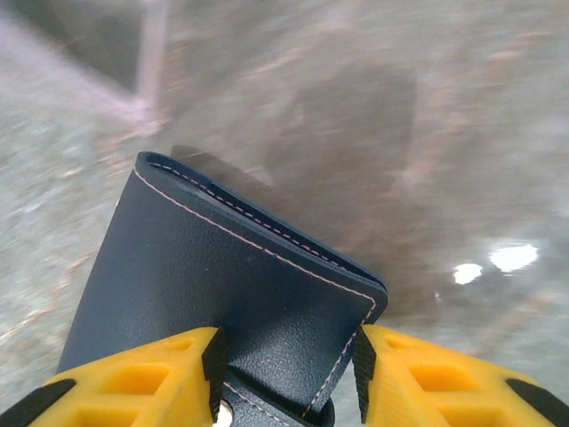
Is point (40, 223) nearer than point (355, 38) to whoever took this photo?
No

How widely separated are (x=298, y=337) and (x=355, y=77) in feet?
0.219

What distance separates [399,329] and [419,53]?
7.4cm

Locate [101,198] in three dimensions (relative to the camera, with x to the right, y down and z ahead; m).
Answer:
(-0.057, -0.004, 0.106)

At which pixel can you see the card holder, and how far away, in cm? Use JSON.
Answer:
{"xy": [227, 275], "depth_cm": 8.6}

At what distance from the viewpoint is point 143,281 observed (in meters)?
0.090

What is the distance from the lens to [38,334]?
126 millimetres

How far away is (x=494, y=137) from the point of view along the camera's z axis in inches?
3.26

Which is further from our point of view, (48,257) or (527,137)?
(48,257)

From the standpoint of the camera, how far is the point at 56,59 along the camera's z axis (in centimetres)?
9.7

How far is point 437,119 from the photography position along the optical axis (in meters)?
0.084

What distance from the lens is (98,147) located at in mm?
102

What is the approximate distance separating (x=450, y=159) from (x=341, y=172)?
0.088 ft

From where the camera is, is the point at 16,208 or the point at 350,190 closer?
the point at 350,190

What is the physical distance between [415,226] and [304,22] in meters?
0.058

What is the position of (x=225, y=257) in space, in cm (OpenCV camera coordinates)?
(-1.5, 1.1, 8.5)

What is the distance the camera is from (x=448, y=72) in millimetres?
81

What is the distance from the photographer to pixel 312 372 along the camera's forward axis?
90mm
